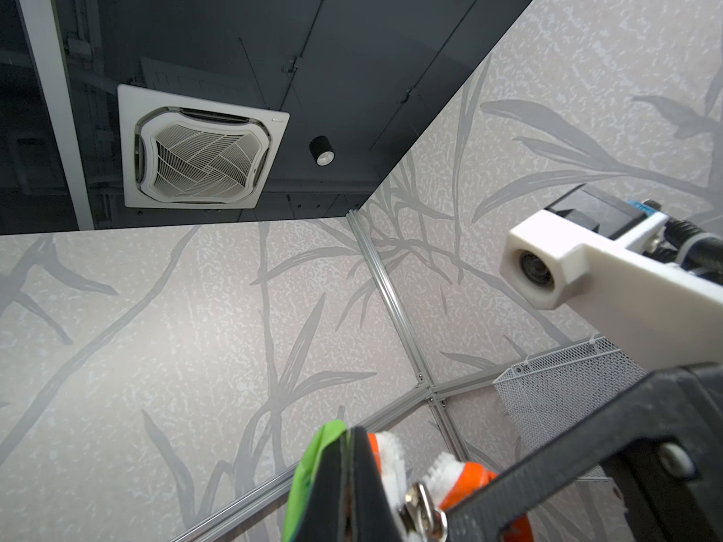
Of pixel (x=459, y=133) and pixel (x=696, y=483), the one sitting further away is pixel (x=459, y=133).
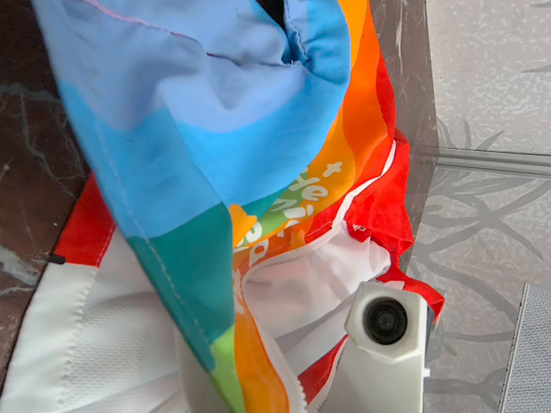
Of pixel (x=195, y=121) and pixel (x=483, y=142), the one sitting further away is pixel (x=483, y=142).
